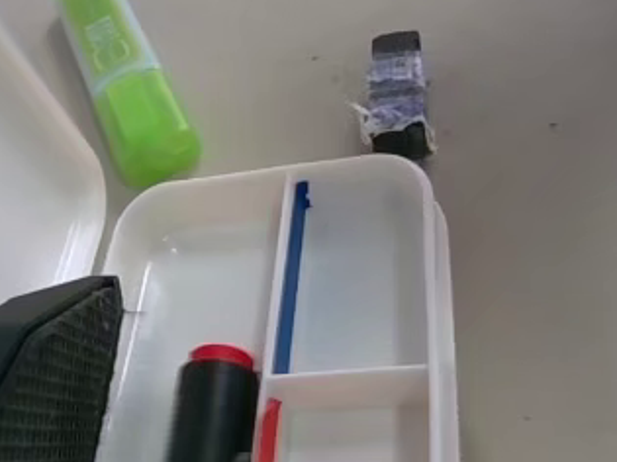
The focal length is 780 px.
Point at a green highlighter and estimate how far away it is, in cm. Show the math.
Position in the image: (153, 141)
Edge pixels: (91, 90), (156, 58)
Size in pixels = sqrt((156 - 91)^2 + (90 - 58)^2) = 72 px
True size ≈ 2.6 cm
Depth = focal length * true size / size in pixels = 780 * 2.6 / 72 = 28.2 cm
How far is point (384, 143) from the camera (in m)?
0.250
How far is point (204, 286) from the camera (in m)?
0.250
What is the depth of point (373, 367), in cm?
21.5
